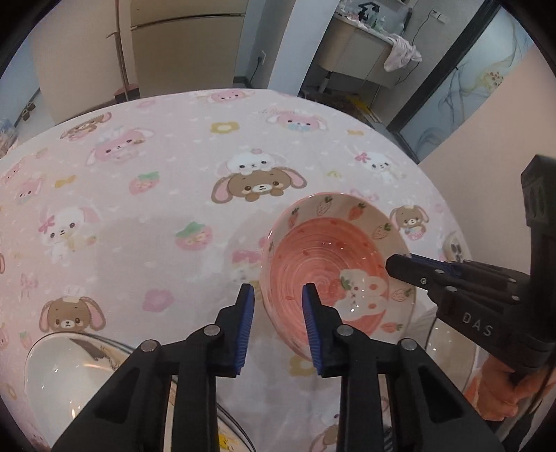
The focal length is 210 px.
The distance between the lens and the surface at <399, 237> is 0.155 m.
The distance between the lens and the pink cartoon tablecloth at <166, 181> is 0.189 m.
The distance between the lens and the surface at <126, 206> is 0.168 m.
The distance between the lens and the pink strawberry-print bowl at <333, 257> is 0.189 m.
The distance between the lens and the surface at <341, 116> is 0.309 m.
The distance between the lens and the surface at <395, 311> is 0.143 m.
